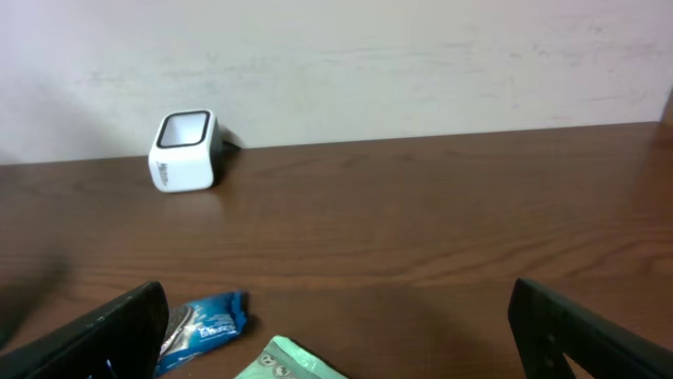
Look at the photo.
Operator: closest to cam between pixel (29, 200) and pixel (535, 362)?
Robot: pixel (535, 362)
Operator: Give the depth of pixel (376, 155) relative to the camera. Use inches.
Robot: 22.3 inches
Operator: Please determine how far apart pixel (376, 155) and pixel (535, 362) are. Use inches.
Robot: 19.3 inches
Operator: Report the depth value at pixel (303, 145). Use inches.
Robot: 24.6 inches
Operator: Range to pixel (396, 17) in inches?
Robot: 20.6 inches
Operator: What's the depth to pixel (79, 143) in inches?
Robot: 24.7 inches
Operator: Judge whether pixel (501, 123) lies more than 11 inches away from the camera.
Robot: yes
